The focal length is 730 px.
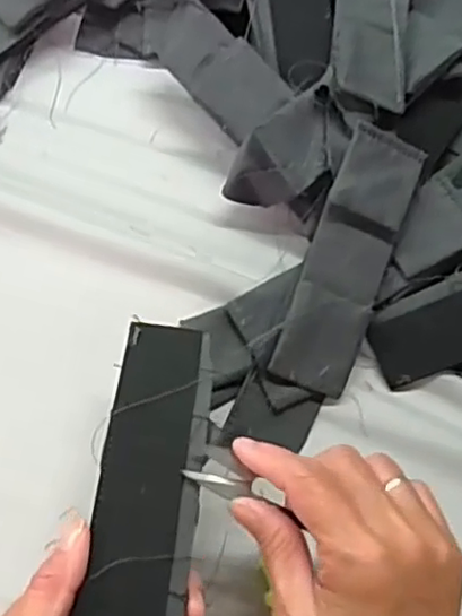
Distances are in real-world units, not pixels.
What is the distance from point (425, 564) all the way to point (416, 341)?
15.5 centimetres

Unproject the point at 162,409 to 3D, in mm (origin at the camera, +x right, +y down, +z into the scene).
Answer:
(-33, 49, 348)

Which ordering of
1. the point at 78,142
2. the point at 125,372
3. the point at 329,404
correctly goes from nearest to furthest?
the point at 125,372 < the point at 329,404 < the point at 78,142

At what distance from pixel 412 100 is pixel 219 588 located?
1.004 ft

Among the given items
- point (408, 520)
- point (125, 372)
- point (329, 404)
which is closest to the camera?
point (408, 520)

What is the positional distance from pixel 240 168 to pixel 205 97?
0.055 m

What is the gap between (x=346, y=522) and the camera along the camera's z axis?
283 millimetres

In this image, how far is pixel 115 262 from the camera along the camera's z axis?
44.8 centimetres

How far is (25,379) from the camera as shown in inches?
16.45

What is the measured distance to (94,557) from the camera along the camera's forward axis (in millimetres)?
309

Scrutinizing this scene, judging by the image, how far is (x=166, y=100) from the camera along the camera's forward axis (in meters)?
0.503

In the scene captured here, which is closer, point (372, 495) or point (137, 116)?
point (372, 495)

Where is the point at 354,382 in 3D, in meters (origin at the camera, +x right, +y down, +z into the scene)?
(0.070, 0.043, 0.416)

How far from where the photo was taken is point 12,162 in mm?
481

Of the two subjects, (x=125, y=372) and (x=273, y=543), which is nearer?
(x=273, y=543)

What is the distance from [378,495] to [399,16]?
30.3 cm

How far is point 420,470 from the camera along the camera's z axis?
1.309 feet

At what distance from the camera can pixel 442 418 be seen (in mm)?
407

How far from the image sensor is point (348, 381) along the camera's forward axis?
415 millimetres

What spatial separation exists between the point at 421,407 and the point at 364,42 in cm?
22.0

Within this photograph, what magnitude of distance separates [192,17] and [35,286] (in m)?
0.200

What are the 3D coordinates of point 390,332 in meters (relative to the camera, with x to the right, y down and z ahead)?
(0.091, 0.014, 0.418)

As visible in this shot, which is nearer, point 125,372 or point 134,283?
point 125,372
